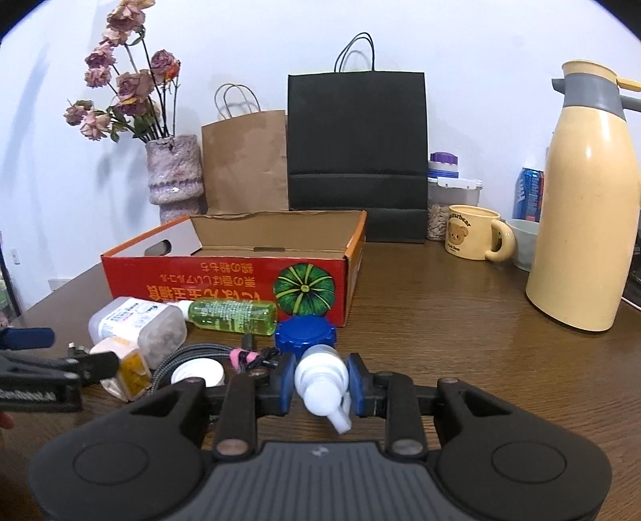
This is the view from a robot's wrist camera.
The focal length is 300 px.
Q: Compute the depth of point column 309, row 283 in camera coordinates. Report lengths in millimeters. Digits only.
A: 271
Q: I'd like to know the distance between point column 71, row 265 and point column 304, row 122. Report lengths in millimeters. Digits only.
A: 1037
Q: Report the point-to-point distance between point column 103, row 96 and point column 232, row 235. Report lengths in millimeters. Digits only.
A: 701
